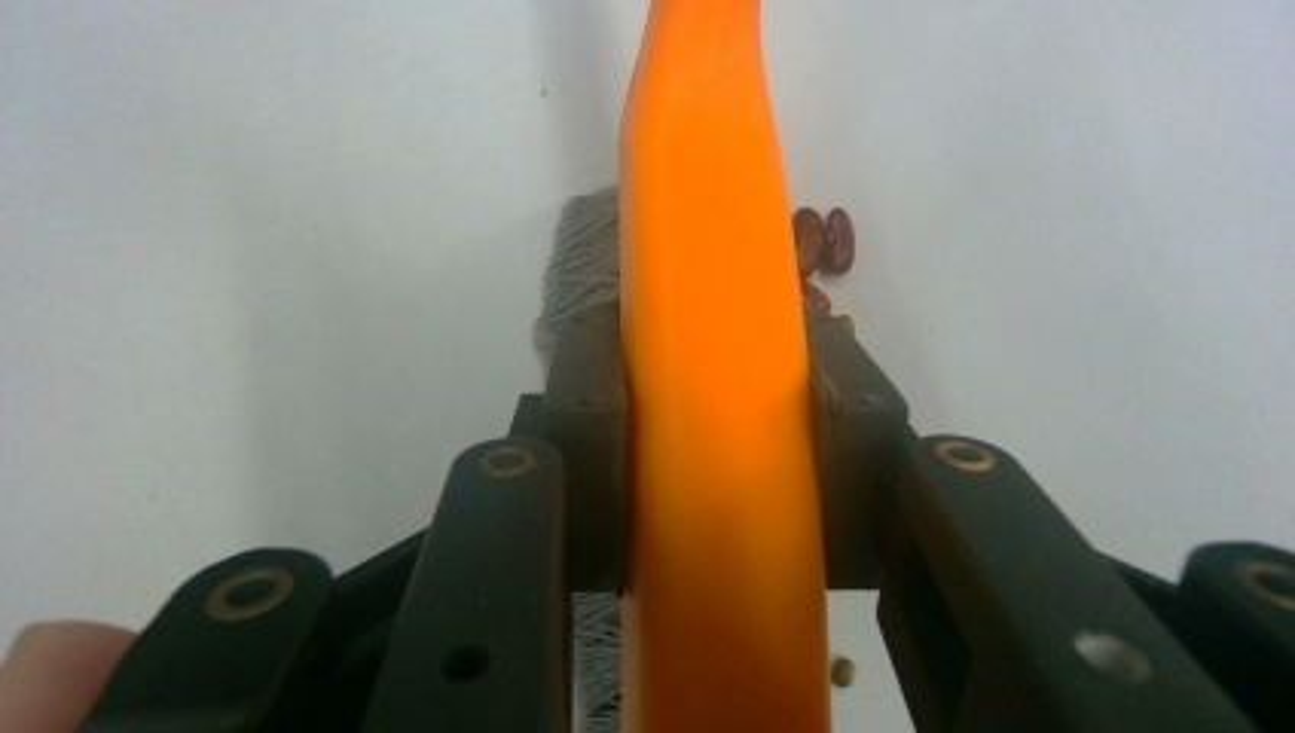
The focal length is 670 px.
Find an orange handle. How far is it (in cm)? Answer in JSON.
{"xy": [725, 618], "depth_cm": 7.0}
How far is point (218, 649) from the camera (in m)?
0.052
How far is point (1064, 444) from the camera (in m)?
0.146
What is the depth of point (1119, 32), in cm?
17.3
